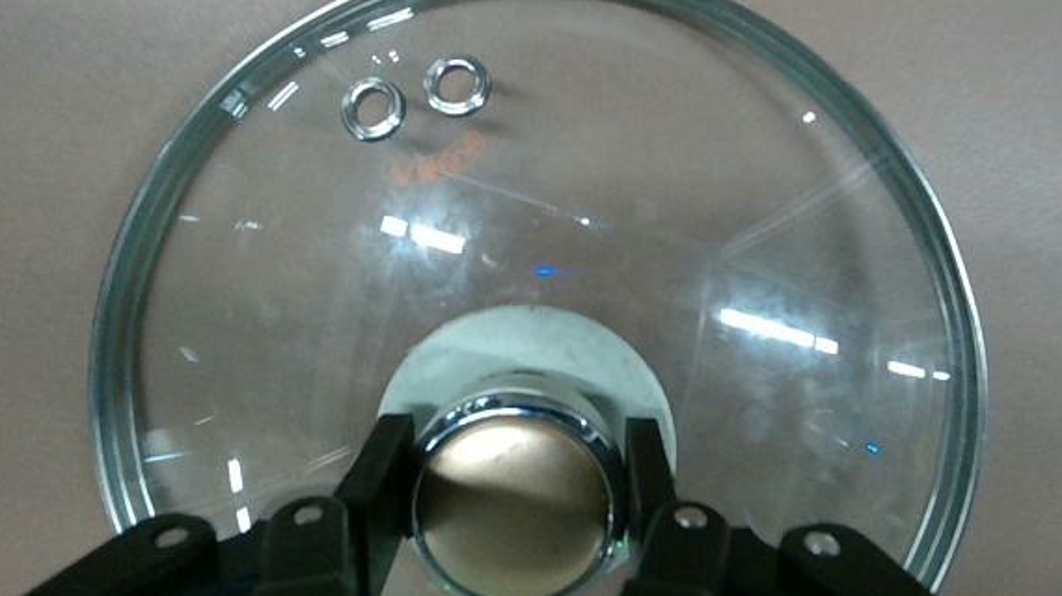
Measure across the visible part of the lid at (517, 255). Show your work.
Real span ~ 24.0 cm
Opposite edges: (122, 227), (967, 287)
Span in pixels = sqrt((967 - 122)**2 + (287 - 227)**2) = 847 px
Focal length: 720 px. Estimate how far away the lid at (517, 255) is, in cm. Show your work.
Depth = focal length * real span / span in pixels = 720 * 24.0 / 847 = 20.4 cm
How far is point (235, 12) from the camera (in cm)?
19.7
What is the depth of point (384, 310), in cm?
20.5
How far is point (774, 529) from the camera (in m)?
0.218
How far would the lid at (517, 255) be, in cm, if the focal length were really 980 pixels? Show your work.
Depth = focal length * real span / span in pixels = 980 * 24.0 / 847 = 27.8 cm
